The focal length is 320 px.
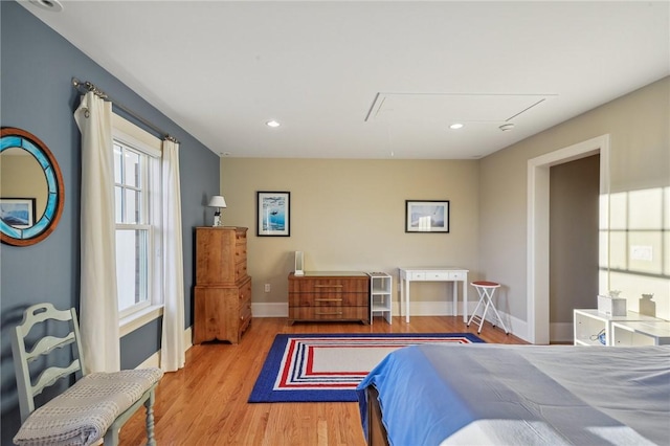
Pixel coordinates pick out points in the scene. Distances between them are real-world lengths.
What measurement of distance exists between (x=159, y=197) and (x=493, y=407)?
10.5 ft

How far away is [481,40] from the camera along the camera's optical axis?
6.22 feet

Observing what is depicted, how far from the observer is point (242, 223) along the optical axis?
5066mm

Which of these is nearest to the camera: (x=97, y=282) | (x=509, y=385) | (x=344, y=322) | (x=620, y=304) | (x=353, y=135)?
(x=509, y=385)

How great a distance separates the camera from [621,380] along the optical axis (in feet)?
4.32

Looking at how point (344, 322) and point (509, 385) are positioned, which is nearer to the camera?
point (509, 385)

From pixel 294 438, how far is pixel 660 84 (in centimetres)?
361

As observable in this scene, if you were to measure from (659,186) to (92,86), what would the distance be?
4.00 metres

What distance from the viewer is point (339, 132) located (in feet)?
12.3

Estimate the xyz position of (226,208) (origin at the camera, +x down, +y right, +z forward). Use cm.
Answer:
(-22, -170, 507)

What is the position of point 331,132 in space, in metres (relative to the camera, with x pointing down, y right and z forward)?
(-1.05, -0.04, 3.74)

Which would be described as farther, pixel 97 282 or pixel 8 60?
pixel 97 282

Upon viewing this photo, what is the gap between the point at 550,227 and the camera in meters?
4.02

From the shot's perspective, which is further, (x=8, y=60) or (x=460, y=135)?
(x=460, y=135)

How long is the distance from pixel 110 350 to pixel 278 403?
1253 mm

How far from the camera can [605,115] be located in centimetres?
285

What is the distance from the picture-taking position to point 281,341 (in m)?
3.91

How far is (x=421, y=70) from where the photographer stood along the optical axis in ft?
7.43

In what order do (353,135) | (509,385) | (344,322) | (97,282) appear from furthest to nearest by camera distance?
1. (344,322)
2. (353,135)
3. (97,282)
4. (509,385)

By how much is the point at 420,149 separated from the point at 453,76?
7.26 feet

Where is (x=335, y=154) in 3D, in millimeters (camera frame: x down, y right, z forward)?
(-1034, 8, 4867)

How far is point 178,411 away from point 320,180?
3.57 m

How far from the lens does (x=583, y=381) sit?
1299 mm
